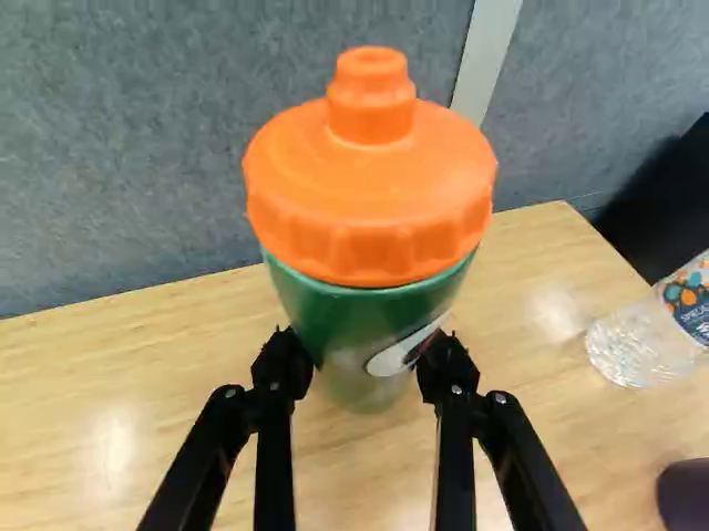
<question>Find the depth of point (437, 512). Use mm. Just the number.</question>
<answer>80</answer>
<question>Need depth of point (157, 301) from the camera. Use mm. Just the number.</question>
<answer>283</answer>
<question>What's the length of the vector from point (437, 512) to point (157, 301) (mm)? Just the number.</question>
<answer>320</answer>
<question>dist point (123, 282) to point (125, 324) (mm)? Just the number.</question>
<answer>68</answer>
